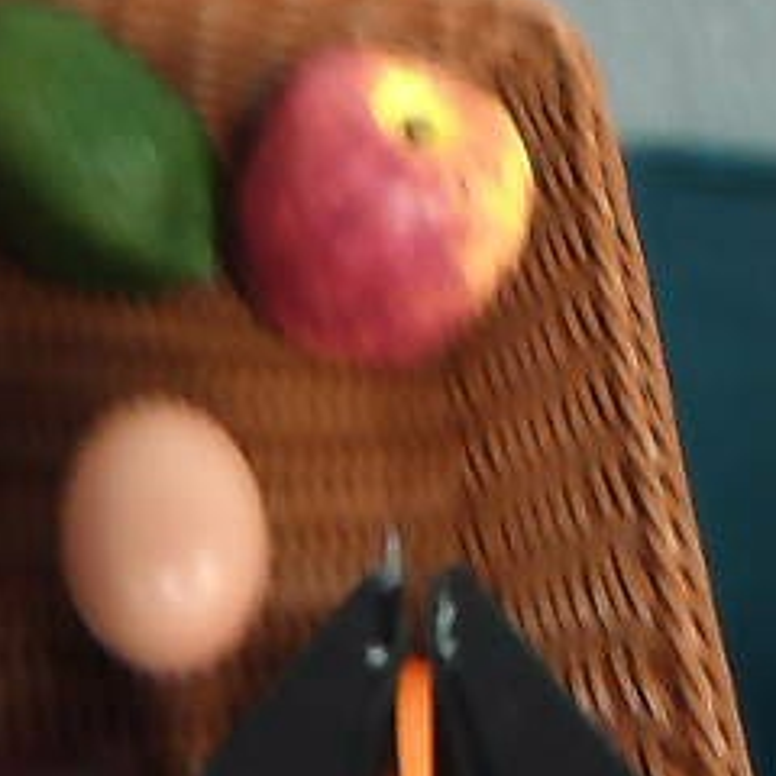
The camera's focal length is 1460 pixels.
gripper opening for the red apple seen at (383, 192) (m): 0.067
